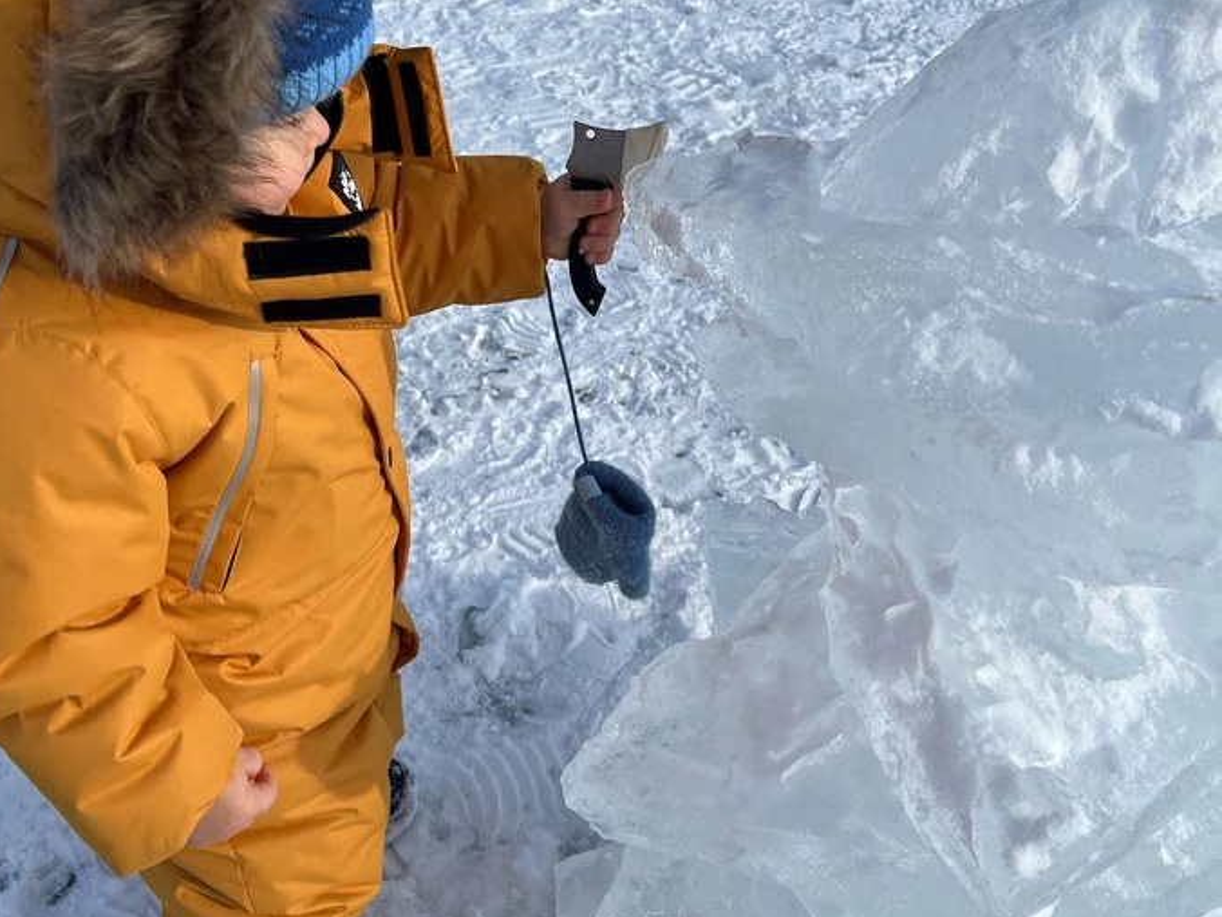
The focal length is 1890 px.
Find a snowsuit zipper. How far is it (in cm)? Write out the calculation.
Pixel: (234, 480)
Endpoints: (196, 592), (261, 362)
Span in pixels = sqrt((261 - 196)^2 + (592 - 362)^2) = 239 px
Actual span ≈ 12.8 cm
Distance from the camera = focal length * actual span / span in pixels = 1890 * 12.8 / 239 = 101.2 cm
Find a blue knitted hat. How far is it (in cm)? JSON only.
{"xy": [326, 22], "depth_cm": 92.8}
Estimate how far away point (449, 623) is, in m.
1.519
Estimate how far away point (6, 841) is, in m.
1.373
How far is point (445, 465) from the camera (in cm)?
167.6
